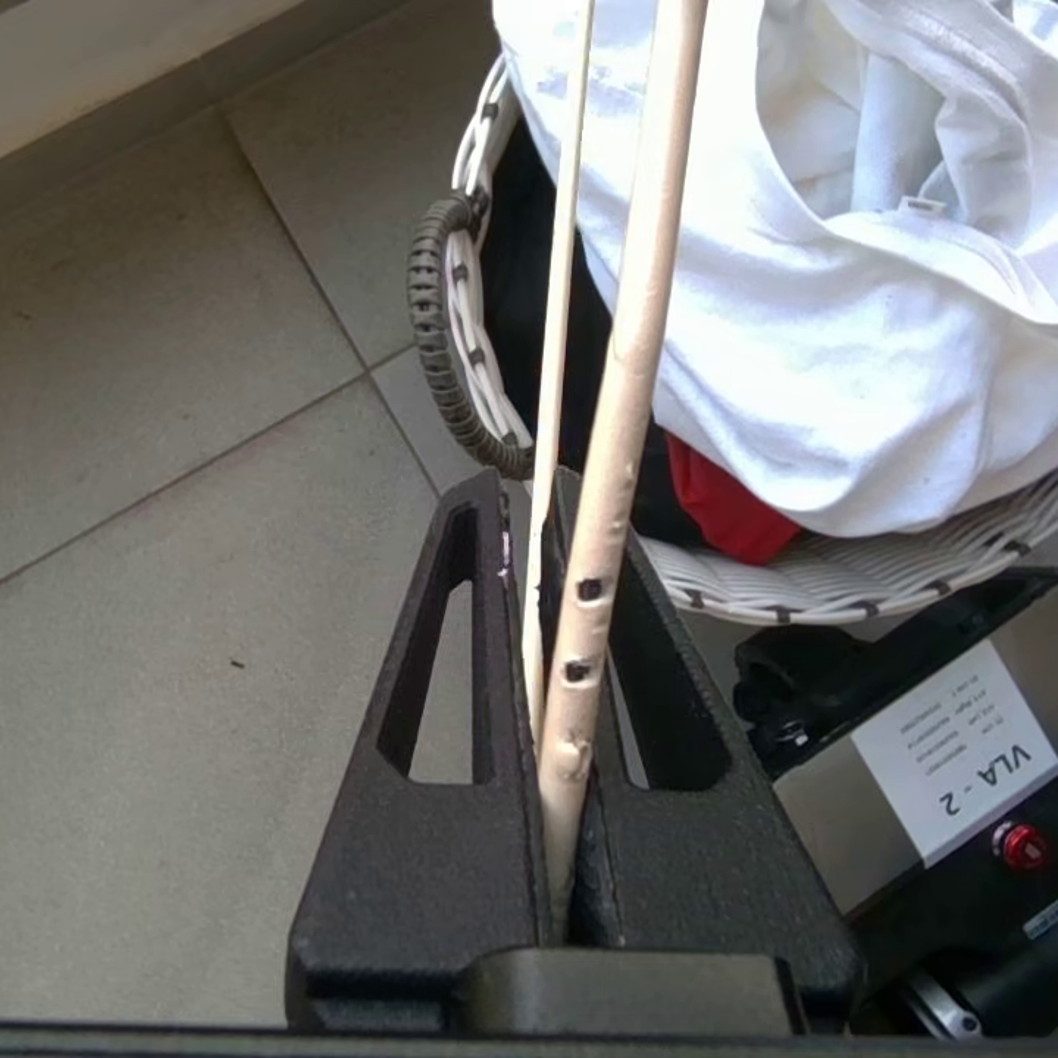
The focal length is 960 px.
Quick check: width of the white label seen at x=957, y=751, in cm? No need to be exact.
10 cm.
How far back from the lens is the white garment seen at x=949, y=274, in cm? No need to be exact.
38 cm.
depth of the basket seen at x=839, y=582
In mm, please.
494 mm.
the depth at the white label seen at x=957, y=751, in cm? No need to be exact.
57 cm.
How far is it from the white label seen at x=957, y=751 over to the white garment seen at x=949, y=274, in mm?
321 mm.
